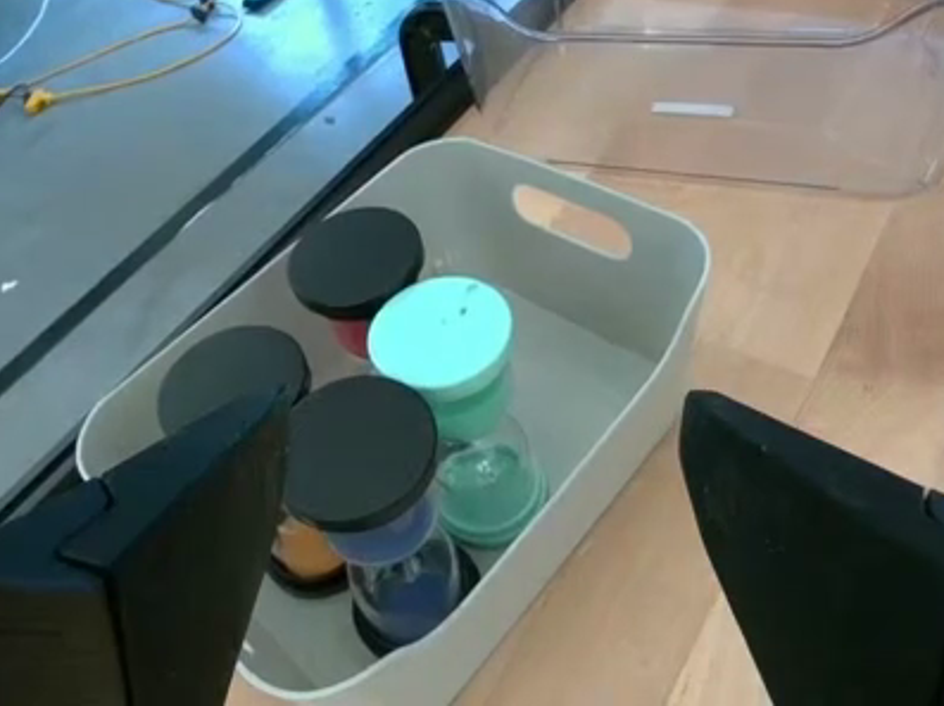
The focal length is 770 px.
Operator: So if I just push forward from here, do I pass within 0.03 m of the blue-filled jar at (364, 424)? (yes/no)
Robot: no
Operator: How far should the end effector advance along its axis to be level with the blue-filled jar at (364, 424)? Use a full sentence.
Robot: Looking down the gripper's axis, the fingertips are behind the blue-filled jar at (364, 424) by 8.8 cm.
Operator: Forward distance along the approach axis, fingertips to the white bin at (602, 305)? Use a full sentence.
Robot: Moving straight along its axis, the tool tip reaches the level of the white bin at (602, 305) after 20.7 cm.
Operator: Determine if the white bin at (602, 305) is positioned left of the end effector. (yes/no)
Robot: no
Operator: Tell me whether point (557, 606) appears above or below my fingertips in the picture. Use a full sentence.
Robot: In the picture, point (557, 606) is below the fingertips.
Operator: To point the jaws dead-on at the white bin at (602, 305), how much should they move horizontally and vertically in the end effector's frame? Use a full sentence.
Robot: Aligning the claw with the white bin at (602, 305) in the gripper frame takes 7.0 cm right and 6.4 cm down.
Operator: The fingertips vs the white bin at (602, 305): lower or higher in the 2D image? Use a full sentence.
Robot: In the 2D image, the fingertips appear lower than the white bin at (602, 305).
